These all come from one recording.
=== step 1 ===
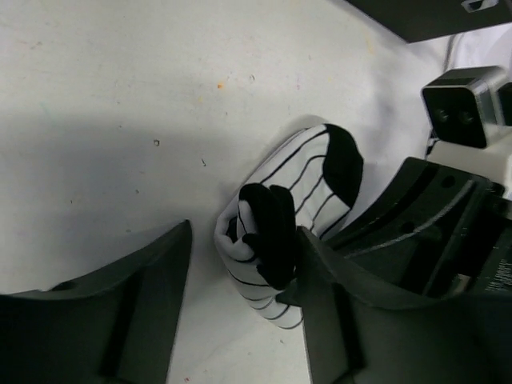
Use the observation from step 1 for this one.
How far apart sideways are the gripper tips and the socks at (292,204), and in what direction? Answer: 0.024 m right
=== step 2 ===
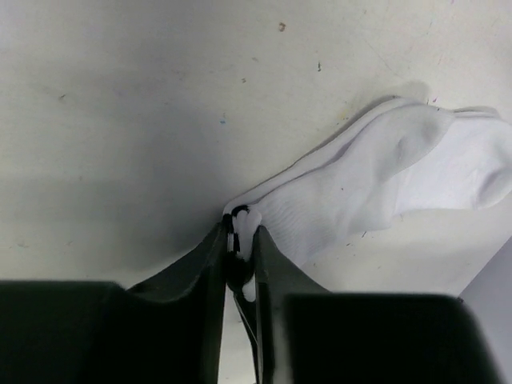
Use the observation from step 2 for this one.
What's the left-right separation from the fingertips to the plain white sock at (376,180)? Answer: 0.076 m right
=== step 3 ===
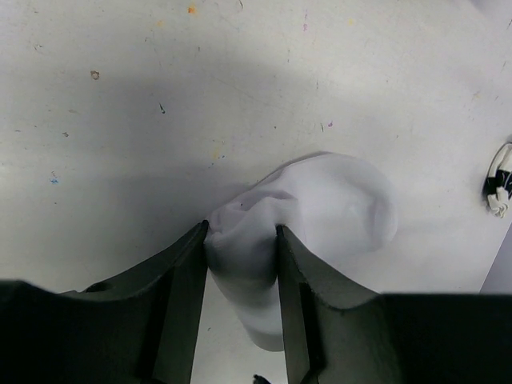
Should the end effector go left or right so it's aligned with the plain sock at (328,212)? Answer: right
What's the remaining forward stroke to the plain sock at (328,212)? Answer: 0.038 m
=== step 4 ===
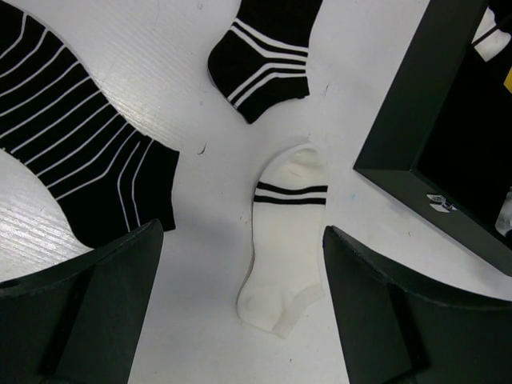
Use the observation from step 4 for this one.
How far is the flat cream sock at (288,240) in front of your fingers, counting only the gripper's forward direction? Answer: 0.084 m
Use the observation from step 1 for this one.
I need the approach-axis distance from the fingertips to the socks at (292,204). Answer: 0.010 m
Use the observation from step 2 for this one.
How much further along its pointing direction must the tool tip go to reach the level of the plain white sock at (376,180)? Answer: 0.042 m
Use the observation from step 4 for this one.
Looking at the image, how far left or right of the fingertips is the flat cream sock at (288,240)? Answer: 0.039 m right
